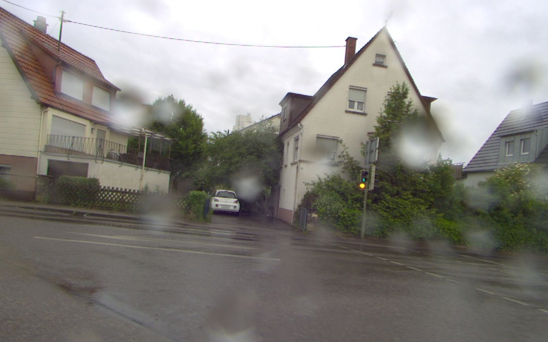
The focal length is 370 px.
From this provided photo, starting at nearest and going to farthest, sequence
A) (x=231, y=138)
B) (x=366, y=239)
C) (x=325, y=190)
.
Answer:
(x=366, y=239) → (x=325, y=190) → (x=231, y=138)

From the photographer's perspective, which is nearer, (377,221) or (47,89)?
(377,221)

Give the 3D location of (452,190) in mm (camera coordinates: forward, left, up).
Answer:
(17647, -8643, -933)

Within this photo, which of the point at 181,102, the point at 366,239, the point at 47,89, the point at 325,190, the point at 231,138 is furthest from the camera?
the point at 181,102

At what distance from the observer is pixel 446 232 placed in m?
17.4

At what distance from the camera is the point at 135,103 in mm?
47696

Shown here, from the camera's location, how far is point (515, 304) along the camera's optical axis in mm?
6856

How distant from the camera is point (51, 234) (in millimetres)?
8414

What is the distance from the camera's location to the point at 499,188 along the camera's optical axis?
17691 mm

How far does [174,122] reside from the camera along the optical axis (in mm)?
31964

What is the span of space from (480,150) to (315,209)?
22.1 meters

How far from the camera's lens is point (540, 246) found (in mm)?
18285

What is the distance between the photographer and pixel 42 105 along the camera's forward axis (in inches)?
701

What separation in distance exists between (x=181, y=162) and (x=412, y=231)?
2063cm

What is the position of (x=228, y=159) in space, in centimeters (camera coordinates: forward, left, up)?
(2420, 292, 74)

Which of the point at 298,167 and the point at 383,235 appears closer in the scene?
the point at 383,235

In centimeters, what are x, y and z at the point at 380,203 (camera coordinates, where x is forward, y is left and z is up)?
(1709, -499, -145)

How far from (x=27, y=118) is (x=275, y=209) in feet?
49.0

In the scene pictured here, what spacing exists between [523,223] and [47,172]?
78.0ft

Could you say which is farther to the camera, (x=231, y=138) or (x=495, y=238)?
(x=231, y=138)

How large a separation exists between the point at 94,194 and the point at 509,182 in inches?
762

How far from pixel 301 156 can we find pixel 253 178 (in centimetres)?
459

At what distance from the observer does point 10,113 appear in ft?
60.4
